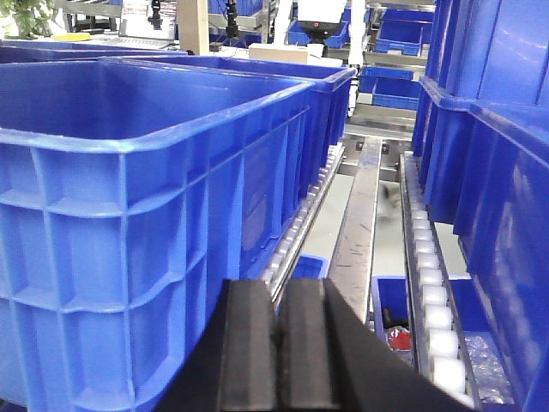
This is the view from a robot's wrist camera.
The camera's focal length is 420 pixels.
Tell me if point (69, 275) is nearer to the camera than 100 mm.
No.
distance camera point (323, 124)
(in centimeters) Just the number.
62.5
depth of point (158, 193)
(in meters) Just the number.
0.195
